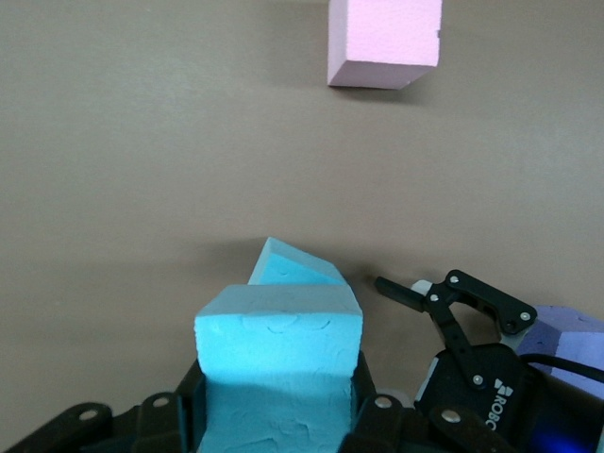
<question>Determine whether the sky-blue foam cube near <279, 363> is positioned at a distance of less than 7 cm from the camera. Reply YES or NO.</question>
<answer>NO</answer>
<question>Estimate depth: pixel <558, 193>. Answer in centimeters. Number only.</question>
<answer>32.6</answer>
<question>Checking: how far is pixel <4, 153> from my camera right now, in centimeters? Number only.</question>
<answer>26.2</answer>
